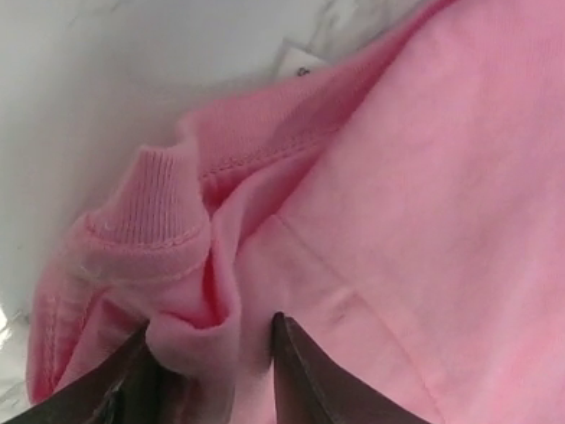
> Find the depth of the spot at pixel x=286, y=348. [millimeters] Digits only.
118
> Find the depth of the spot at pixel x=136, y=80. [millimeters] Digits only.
122
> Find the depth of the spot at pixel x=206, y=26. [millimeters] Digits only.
124
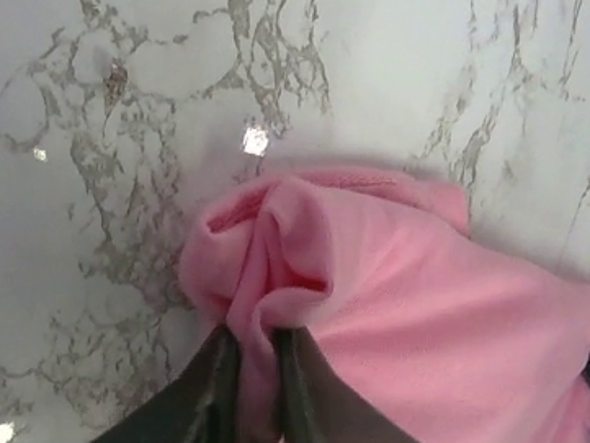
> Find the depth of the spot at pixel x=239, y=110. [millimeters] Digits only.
136
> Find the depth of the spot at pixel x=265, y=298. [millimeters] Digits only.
132
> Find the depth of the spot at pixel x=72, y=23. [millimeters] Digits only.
110
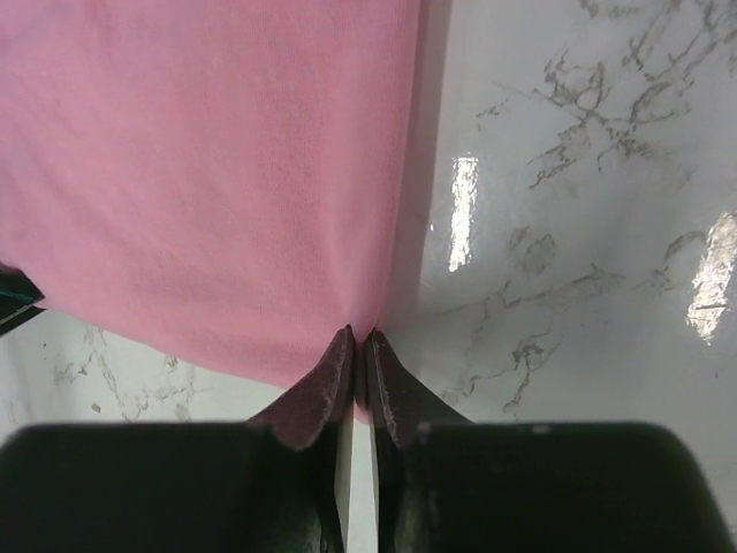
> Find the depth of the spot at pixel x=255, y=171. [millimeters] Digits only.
153
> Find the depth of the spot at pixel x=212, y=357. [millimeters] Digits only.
185
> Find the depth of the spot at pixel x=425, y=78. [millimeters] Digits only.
123
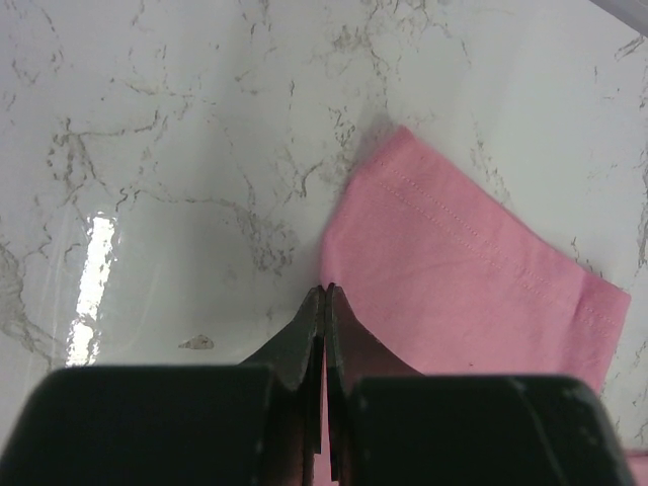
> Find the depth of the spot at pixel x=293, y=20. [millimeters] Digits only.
129
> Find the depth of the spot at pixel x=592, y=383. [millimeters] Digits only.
213
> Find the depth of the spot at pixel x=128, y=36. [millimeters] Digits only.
115
